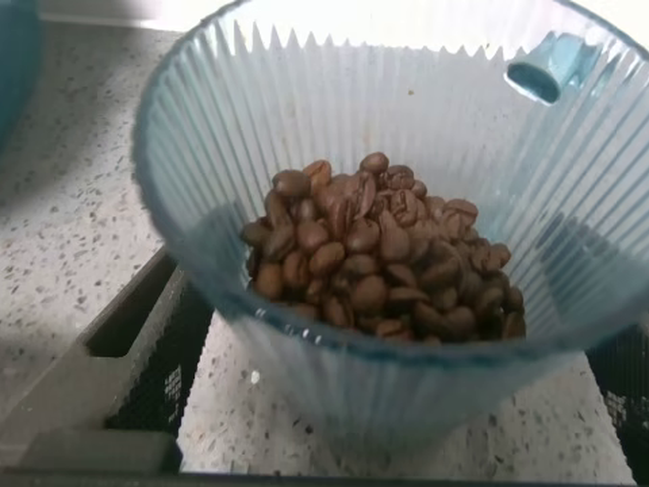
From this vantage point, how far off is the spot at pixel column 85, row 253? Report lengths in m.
About 0.182 m from the camera.
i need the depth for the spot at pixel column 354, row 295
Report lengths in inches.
I'd say 4.2 in.
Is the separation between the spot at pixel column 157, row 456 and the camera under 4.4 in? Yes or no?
Yes
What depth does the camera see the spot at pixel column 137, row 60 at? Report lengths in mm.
Looks like 257 mm.
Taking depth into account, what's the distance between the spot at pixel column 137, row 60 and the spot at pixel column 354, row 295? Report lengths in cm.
roughly 22.1 cm
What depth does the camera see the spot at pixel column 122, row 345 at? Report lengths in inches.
The spot at pixel column 122, row 345 sits about 3.3 in away.
